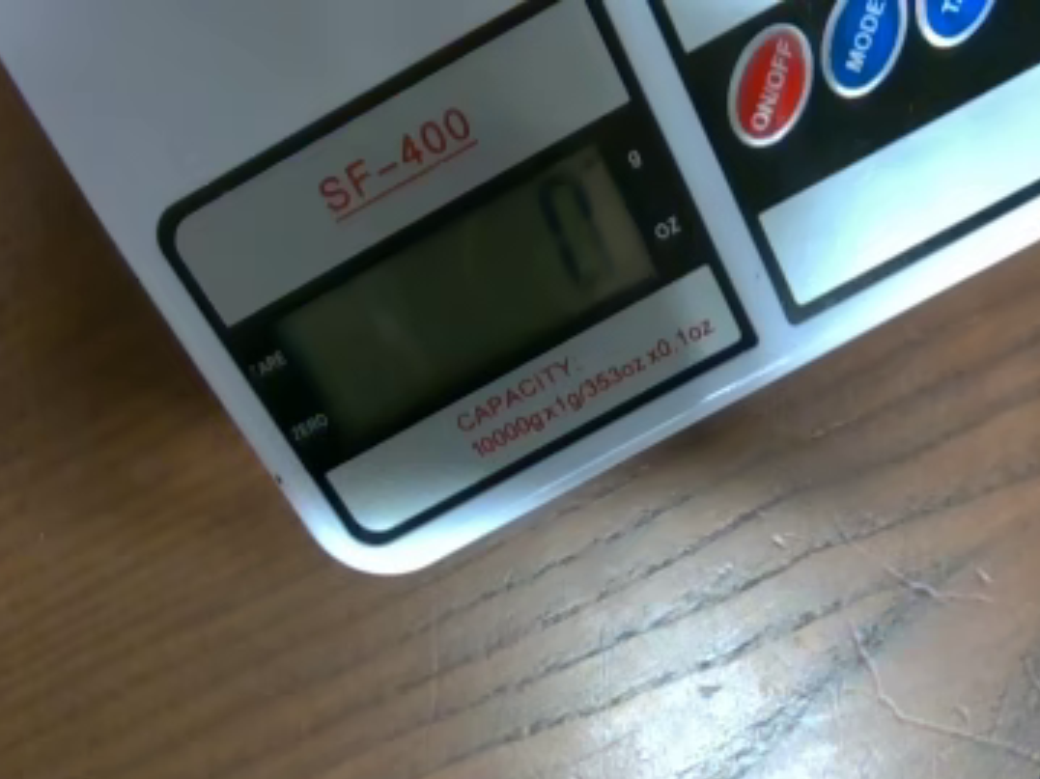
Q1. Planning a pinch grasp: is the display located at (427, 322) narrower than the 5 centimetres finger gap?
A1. yes

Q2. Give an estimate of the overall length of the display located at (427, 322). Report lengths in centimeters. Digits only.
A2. 5.2

